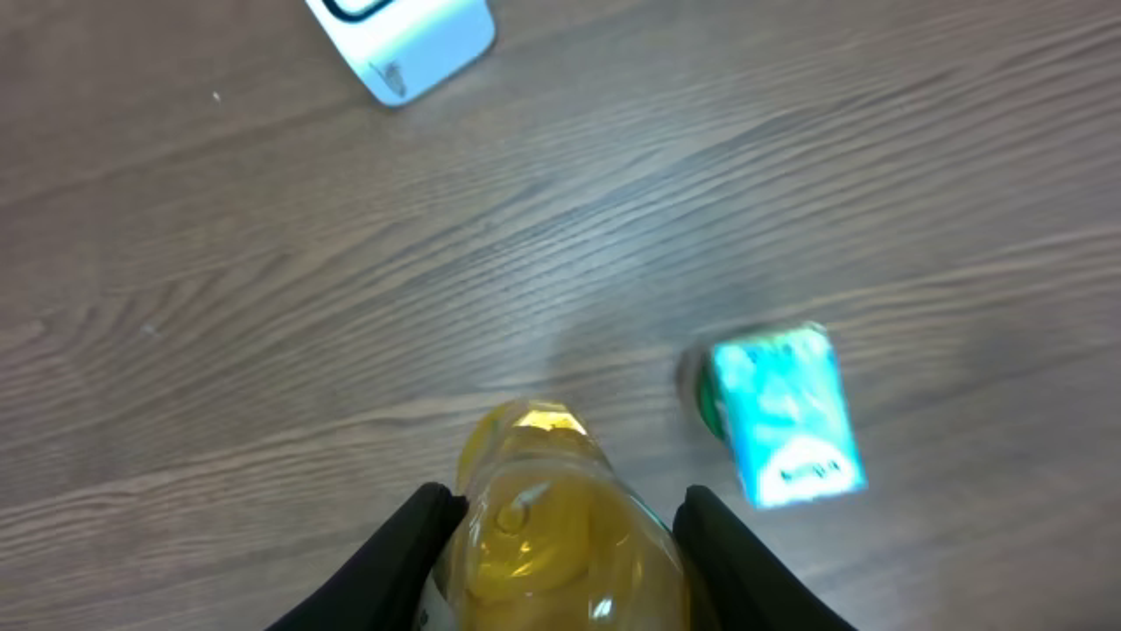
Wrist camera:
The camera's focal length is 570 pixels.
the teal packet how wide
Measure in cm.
5.5

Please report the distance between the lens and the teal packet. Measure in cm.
25.5

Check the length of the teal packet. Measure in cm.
7.7

